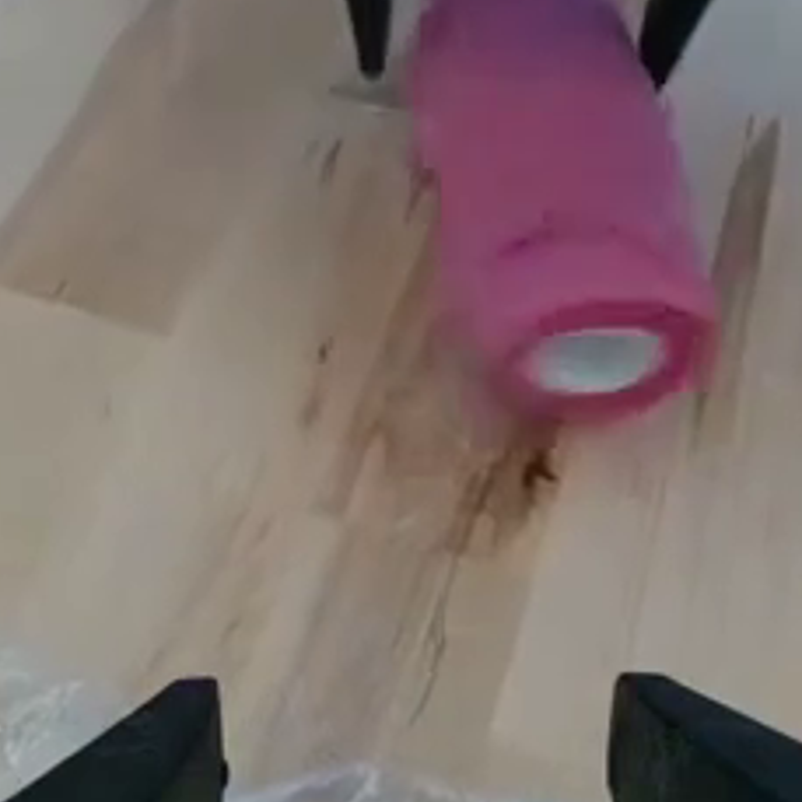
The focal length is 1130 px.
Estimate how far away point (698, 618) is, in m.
0.212
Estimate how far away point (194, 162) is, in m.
0.276
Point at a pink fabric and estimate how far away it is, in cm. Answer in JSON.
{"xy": [541, 120], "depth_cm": 21.0}
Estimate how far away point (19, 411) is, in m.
0.241
